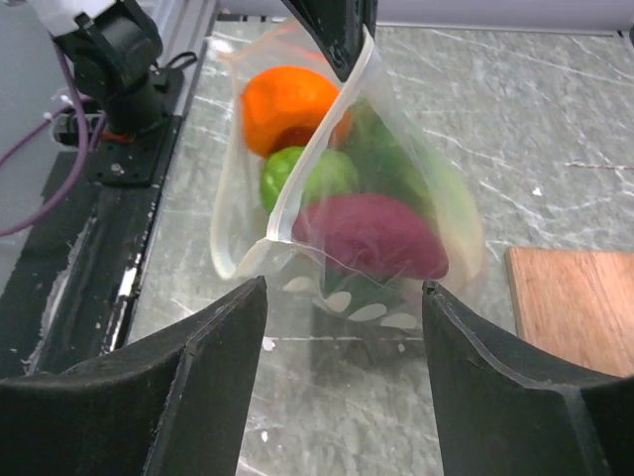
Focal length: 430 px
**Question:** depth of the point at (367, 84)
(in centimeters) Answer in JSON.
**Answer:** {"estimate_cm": 21.1}

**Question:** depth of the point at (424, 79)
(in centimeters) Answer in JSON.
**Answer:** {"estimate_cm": 60.0}

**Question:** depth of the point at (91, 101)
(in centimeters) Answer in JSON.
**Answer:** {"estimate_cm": 55.0}

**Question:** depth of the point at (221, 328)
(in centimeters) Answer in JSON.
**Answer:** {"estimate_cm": 10.3}

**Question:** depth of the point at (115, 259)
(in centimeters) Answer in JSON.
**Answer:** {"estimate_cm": 45.8}

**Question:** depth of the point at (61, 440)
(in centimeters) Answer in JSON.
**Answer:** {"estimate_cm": 5.6}

